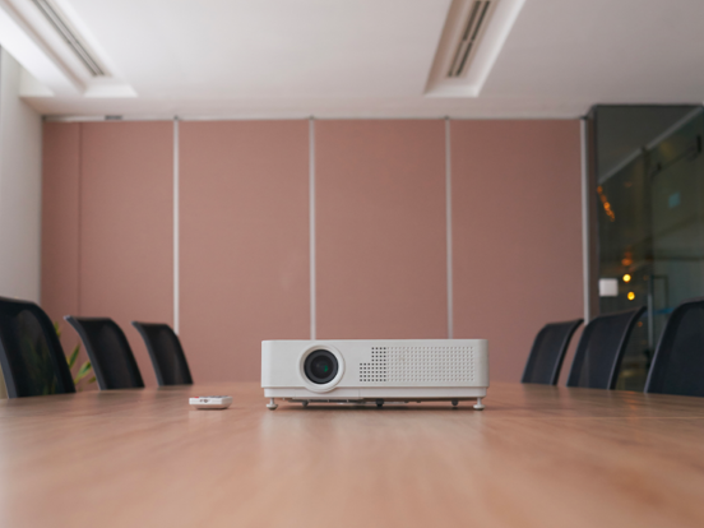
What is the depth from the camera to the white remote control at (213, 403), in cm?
111.1
